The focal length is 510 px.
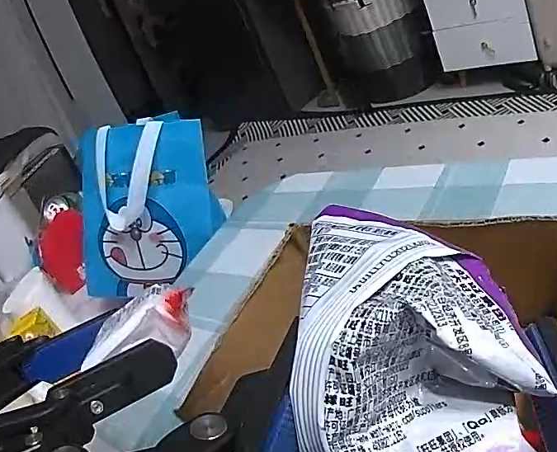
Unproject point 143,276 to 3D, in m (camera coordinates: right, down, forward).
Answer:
(-0.202, 0.074, 0.734)

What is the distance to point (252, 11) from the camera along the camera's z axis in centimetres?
205.1

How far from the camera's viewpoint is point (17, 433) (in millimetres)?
163

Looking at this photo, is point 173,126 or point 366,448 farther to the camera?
point 173,126

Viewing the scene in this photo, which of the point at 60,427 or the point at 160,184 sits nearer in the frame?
the point at 60,427

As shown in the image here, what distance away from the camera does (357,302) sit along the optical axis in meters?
0.097

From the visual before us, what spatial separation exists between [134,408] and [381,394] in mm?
428

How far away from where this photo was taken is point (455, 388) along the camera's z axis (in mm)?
93

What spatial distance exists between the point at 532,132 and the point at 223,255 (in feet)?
3.828

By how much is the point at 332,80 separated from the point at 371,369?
223.5 centimetres

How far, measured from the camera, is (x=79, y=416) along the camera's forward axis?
0.174m

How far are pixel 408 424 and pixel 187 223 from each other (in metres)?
0.621

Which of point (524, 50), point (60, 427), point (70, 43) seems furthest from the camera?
point (70, 43)

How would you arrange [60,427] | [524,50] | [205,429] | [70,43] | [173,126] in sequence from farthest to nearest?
[70,43]
[524,50]
[173,126]
[60,427]
[205,429]

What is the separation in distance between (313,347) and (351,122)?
1973 mm

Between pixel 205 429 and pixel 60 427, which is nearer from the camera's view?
pixel 205 429

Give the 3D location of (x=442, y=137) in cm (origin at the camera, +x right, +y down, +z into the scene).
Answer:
(53.2, -29.3, 158.4)

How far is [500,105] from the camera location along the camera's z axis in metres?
1.577

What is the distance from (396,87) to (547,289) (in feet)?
5.721

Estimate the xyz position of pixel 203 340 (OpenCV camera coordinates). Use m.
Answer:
(-0.078, 0.112, 0.497)

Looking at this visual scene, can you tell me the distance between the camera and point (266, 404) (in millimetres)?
87

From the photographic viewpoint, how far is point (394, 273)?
3.89 inches

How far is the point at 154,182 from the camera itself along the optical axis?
67.5 centimetres
